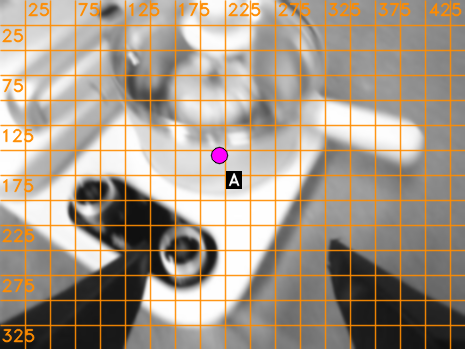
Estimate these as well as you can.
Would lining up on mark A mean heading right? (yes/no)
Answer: No
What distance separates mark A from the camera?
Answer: Roughly 22.6 cm from the viewpoint.
